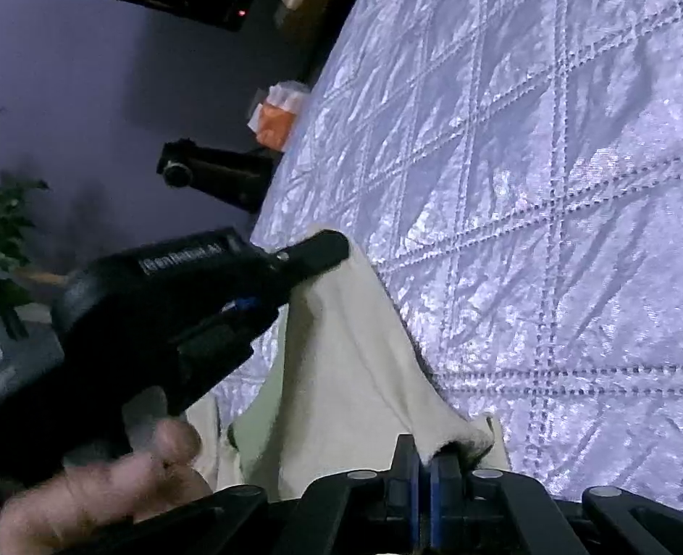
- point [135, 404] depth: 187 mm
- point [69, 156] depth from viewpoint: 1295 mm
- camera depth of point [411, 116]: 246 mm
